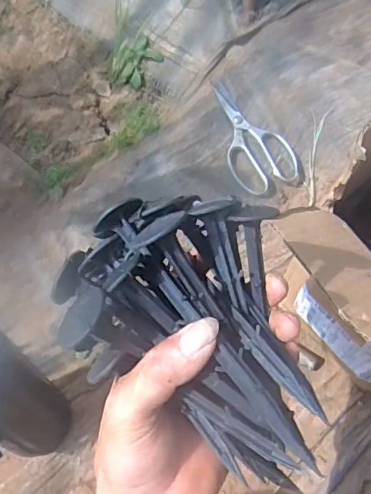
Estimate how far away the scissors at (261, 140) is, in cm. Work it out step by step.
Edges: (220, 82), (257, 196)
Actual size across the line of sight ≈ 18.7 cm
Size in pixels = √((257 - 220)² + (196 - 82)²) = 120 px
Focal length ≈ 500 px
Distance = focal length · actual size / size in pixels = 500 · 18.7 / 120 = 77.9 cm
